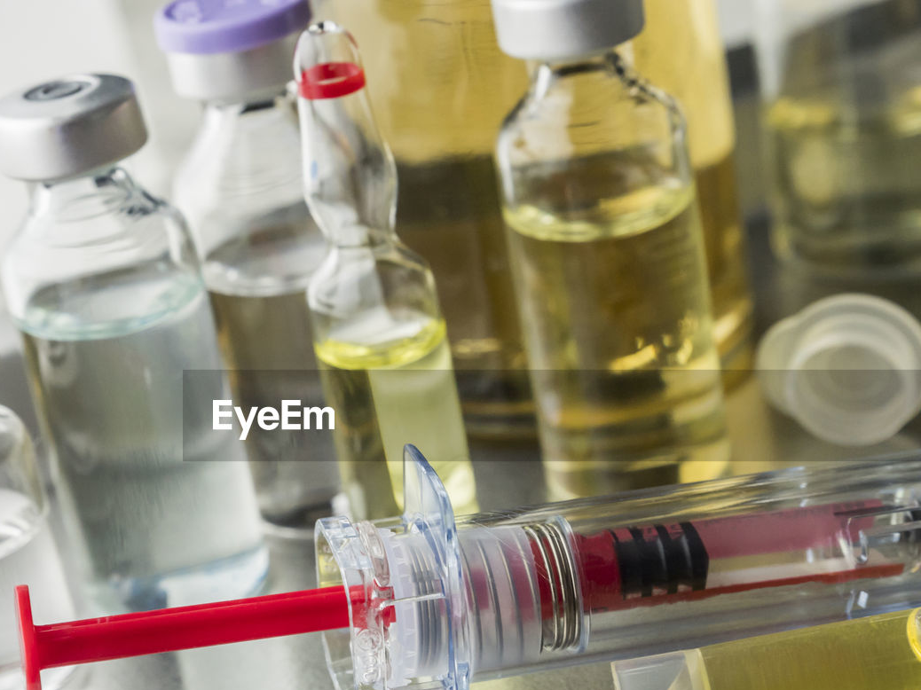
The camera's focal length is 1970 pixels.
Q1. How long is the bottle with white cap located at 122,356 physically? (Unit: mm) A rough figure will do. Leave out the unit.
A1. 52

